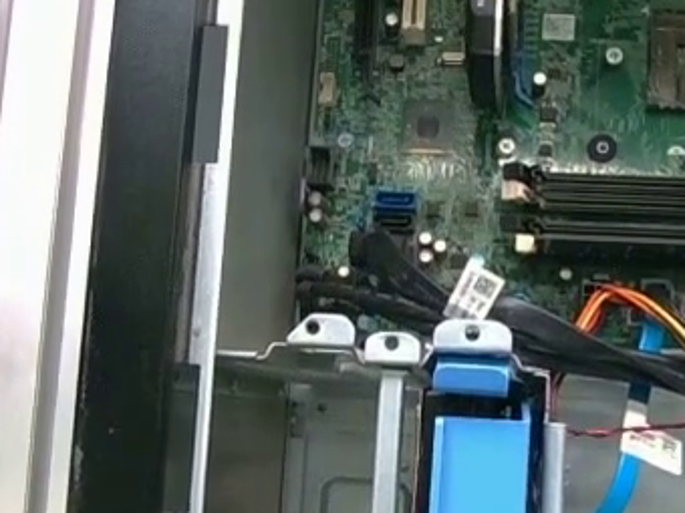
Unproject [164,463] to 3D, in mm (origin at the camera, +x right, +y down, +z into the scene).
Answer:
(-37, 44, 169)

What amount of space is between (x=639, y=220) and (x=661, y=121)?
4.4 centimetres

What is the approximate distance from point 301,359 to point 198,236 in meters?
0.039

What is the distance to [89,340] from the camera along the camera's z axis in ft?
0.571

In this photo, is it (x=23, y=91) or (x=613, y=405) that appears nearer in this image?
(x=613, y=405)

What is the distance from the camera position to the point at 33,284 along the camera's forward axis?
37.6 cm

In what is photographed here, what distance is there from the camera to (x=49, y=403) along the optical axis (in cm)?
36.3

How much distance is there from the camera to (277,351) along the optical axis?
187 mm

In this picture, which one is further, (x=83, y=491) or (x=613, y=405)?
(x=613, y=405)

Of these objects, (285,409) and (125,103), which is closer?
(125,103)

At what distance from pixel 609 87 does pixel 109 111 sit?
21.5cm

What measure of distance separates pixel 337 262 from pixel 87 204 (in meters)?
0.125

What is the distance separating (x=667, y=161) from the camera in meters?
0.314

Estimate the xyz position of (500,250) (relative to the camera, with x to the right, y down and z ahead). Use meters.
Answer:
(0.063, -0.002, 0.318)

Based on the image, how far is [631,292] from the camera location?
0.890 ft

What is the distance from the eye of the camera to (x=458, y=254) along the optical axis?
321mm

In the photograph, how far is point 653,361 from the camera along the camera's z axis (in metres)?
0.249

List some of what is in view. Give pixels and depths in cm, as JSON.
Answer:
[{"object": "disk", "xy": [478, 473], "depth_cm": 16.9}]
